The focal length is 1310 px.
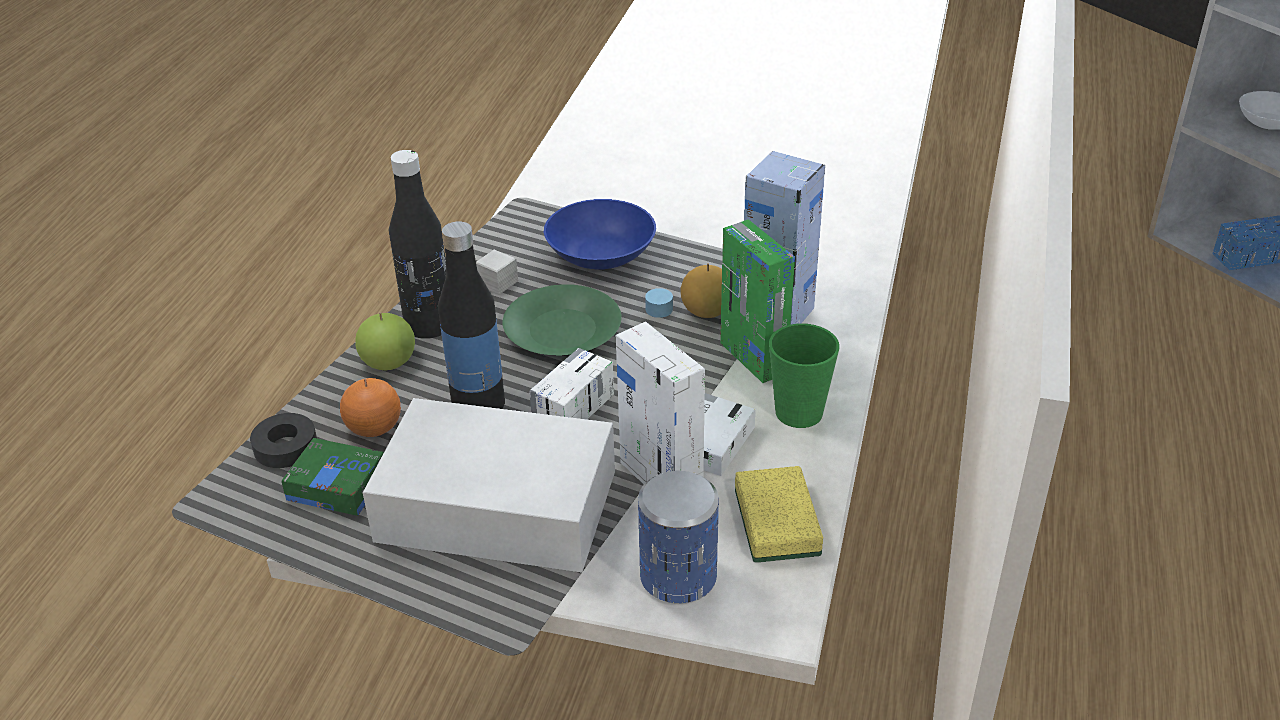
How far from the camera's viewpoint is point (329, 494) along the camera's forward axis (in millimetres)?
1330

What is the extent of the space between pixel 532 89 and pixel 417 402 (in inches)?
85.14

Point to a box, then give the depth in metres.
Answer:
(574, 387), 1.418 metres

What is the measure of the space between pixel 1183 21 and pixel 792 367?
267.0cm

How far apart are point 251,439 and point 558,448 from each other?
0.349m

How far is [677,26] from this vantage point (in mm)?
2261

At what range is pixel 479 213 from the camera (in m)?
2.927

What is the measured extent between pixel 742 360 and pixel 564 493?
0.347 m

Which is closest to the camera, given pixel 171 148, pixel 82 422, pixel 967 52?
pixel 82 422

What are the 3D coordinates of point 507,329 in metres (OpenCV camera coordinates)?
(-0.157, -0.036, 1.553)

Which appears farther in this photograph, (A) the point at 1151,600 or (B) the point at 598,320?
(A) the point at 1151,600

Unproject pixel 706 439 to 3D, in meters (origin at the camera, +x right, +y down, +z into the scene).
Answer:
(0.070, 0.084, 1.379)

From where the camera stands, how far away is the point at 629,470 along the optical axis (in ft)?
4.533

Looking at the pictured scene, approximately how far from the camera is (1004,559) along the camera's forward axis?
3.374 feet

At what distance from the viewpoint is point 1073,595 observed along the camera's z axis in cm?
202.1

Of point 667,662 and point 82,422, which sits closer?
point 667,662

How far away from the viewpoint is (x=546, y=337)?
61.52 inches

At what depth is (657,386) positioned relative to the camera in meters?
1.257
